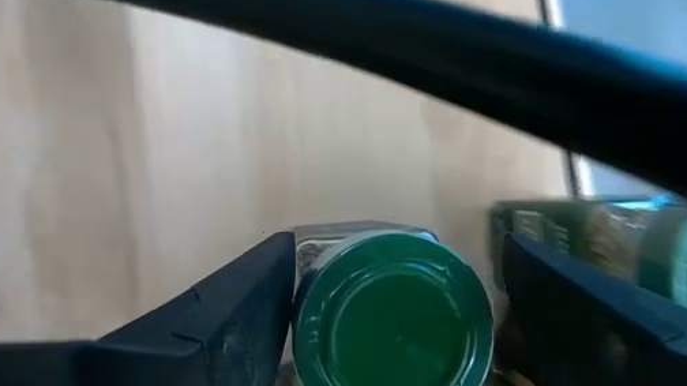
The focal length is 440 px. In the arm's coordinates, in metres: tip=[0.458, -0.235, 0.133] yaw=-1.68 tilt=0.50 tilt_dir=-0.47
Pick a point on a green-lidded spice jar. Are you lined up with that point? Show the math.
Green-lidded spice jar: pixel (680, 248)
Going straight down, the gripper lands at: (400, 249)
Gap right in the picture ≈ 0.073 m
Gap up in the picture ≈ 0.000 m
Picture right, in the arm's axes = (cos(yaw), sin(yaw)) = (cos(-1.68), sin(-1.68)) = (-0.109, -0.994)
Picture up, in the arm's axes = (-sin(yaw), cos(yaw)) = (0.994, -0.109)
Move = gap right · picture right + gap up · picture up = 0.073 · (-0.109, -0.994) + 0.000 · (0.994, -0.109) = (-0.008, -0.073) m
Target = tip + move = (0.458, -0.235) + (-0.008, -0.073) = (0.450, -0.308) m
Distance to move = √((-0.008)² + (-0.073)²) = 0.073 m
Lined up (within 0.02 m)? 0.073 ≥ 0.02, so no
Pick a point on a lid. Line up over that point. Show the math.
Lid: pixel (393, 322)
Going straight down, the gripper lands at: (400, 249)
Gap right in the picture ≈ -0.007 m
Gap up in the picture ≈ -0.013 m
Picture right, in the arm's axes = (cos(yaw), sin(yaw)) = (cos(-1.68), sin(-1.68)) = (-0.109, -0.994)
Picture up, in the arm's axes = (-sin(yaw), cos(yaw)) = (0.994, -0.109)
Move = gap right · picture right + gap up · picture up = -0.007 · (-0.109, -0.994) + (-0.013) · (0.994, -0.109) = (-0.012, 0.008) m
Target = tip + move = (0.458, -0.235) + (-0.012, 0.008) = (0.446, -0.227) m
Distance to move = √((-0.012)² + 0.008²) = 0.014 m
Lined up to begin with (within 0.02 m)? 0.014 < 0.02, so yes
